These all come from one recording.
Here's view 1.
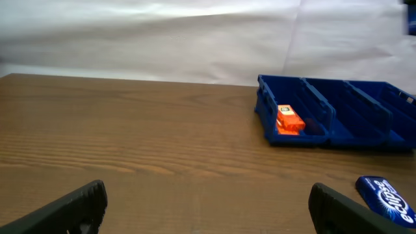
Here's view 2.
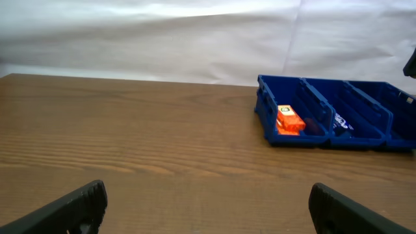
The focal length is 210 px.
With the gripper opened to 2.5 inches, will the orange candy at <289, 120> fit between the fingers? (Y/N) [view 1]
Y
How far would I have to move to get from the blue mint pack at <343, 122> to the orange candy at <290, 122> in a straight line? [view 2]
About 4.4 inches
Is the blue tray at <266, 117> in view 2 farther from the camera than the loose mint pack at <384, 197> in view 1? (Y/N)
Y
